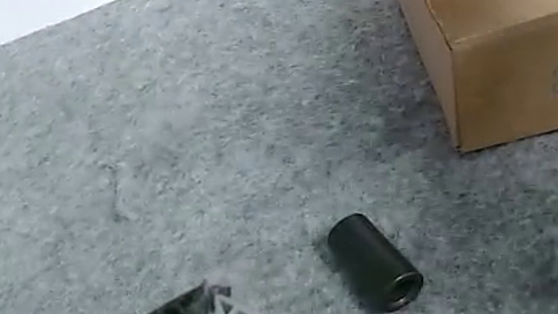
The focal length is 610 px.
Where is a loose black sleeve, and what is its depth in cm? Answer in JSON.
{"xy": [374, 263], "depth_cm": 20.4}
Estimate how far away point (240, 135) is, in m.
0.291
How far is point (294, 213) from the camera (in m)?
0.248
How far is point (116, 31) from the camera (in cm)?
39.9
